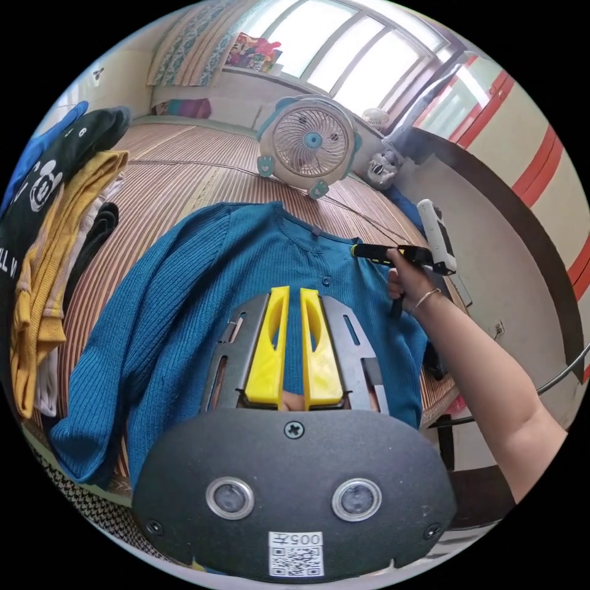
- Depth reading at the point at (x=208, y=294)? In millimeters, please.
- The depth is 214 millimeters.
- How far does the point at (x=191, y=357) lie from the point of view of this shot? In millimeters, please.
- Close to 171 millimeters.
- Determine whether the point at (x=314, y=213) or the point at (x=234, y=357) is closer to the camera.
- That's the point at (x=234, y=357).
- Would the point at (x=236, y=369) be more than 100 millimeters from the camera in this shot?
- no
